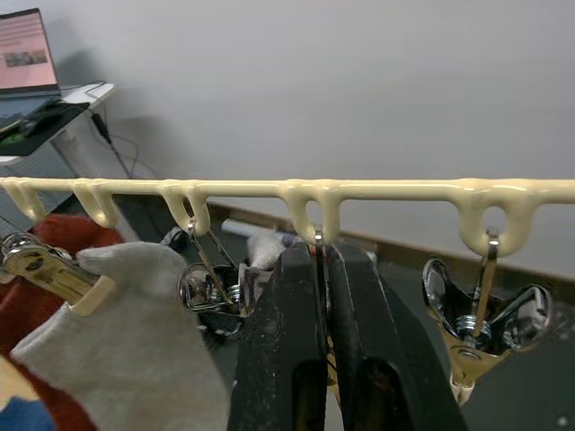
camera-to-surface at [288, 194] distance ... 4 inches
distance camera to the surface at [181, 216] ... 5 inches
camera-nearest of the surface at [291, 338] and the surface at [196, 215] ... the surface at [291, 338]
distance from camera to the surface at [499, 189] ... 3 inches
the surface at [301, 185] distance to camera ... 4 inches
